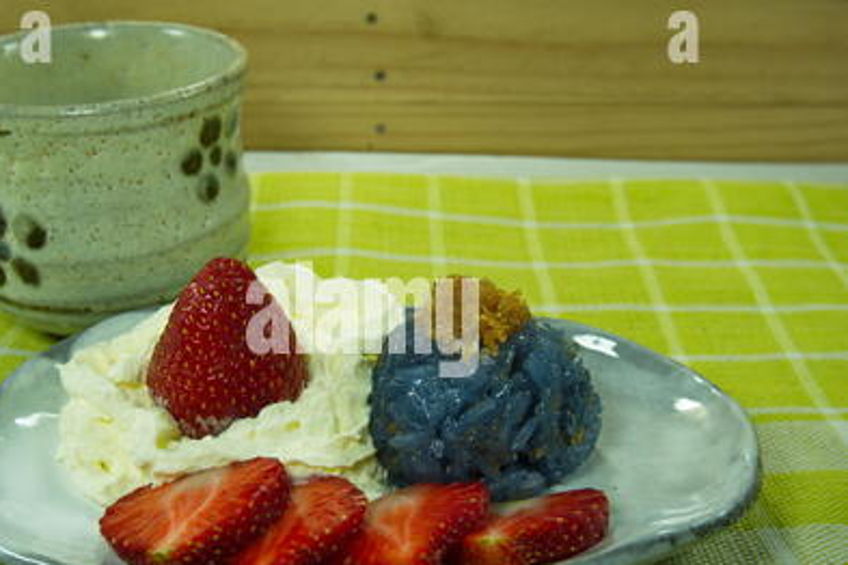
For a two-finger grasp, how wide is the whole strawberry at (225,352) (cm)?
3.7 cm
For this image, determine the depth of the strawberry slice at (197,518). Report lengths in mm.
392 mm
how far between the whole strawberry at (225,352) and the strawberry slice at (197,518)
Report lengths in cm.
5.7 cm
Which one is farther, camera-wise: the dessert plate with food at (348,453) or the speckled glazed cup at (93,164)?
the speckled glazed cup
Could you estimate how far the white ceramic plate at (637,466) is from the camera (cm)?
43.0 cm
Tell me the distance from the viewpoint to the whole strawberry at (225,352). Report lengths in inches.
17.2 in
